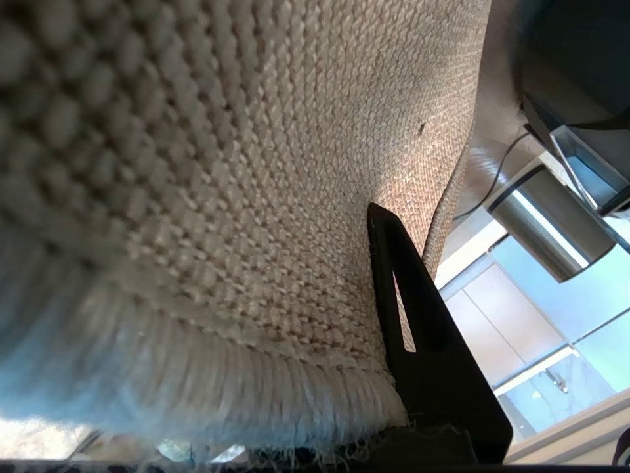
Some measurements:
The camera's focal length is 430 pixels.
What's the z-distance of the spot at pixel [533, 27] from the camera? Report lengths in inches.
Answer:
Approximately 17.9 in.
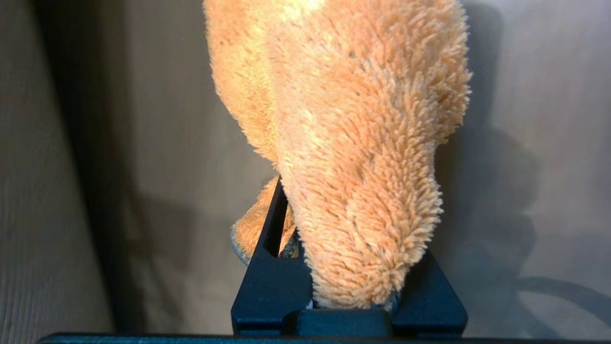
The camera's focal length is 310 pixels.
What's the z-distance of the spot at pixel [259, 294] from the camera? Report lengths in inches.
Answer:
Approximately 2.7 in.
